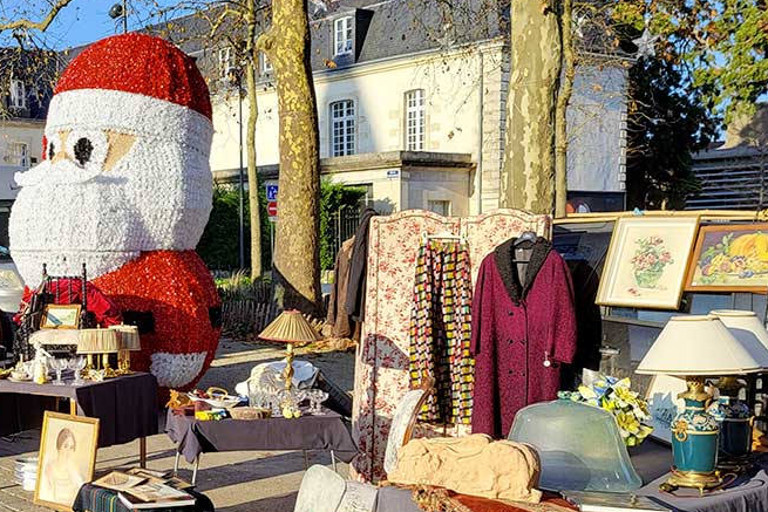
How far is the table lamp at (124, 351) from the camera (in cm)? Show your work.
Edges: (117, 325), (130, 372)
True span ≈ 35.9 cm
Span in the image = √((130 − 117)² + (372 − 325)²) = 49 px
Focal length ≈ 1000 px
Depth = focal length × true span ÷ span in the image = 1000 × 35.9 ÷ 49 = 732.7 cm
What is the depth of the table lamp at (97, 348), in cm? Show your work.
Edges: (76, 347), (118, 347)
True span ≈ 29.9 cm
Span in the image = 118 − 76 = 42 px
Depth = focal length × true span ÷ span in the image = 1000 × 29.9 ÷ 42 = 711.9 cm
